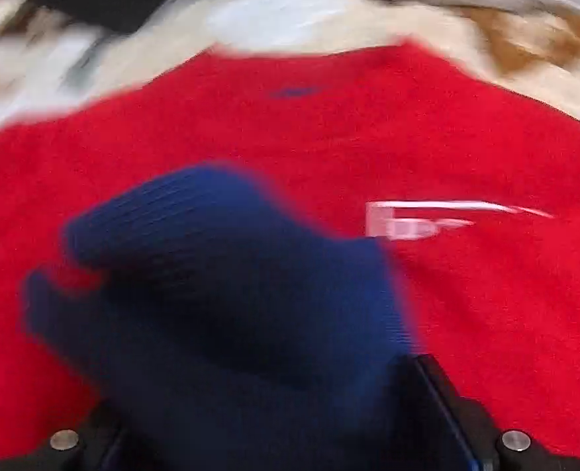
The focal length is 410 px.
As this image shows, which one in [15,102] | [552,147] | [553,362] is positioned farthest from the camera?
[15,102]

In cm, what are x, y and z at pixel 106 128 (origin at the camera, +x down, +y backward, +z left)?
(-5.5, -18.6, 9.2)

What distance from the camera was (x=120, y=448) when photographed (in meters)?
0.074

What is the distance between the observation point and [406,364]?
10.3cm

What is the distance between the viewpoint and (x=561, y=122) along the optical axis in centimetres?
16.3

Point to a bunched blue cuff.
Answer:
(228, 311)

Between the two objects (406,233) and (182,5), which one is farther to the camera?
(182,5)

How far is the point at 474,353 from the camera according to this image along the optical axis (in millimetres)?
114

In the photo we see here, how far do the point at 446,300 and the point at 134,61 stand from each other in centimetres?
23.5

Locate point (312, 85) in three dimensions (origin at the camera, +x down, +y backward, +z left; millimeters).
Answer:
(-73, -189, -11)

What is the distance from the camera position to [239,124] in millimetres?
175

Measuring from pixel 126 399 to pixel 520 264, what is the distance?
132 millimetres

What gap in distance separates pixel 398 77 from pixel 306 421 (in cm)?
15.8

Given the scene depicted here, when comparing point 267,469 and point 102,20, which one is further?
point 102,20

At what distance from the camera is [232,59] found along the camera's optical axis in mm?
208

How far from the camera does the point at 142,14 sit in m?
0.271

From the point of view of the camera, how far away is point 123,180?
165mm

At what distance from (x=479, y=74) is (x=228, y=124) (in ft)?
0.465
